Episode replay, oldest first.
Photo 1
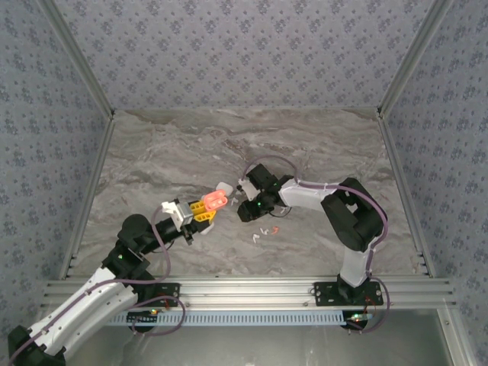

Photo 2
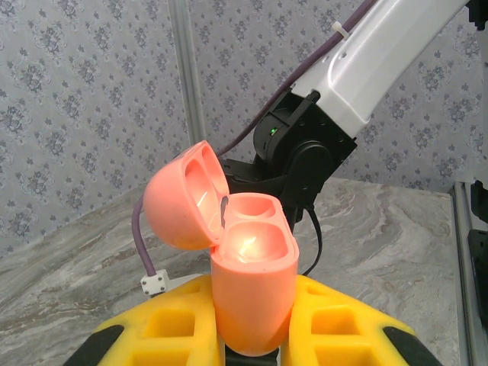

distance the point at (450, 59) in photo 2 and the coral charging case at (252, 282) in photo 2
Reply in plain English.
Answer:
Around 73.0 cm.
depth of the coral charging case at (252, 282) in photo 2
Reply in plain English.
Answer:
Depth: 6.3 cm.
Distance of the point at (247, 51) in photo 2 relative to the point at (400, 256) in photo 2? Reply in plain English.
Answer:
About 63.0 cm apart.
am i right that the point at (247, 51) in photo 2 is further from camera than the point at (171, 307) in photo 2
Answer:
Yes.
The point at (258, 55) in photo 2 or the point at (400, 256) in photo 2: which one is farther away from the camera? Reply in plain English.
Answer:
I think the point at (258, 55) in photo 2.
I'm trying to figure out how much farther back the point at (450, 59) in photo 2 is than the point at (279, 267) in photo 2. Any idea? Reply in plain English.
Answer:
It's 53.7 cm farther away.
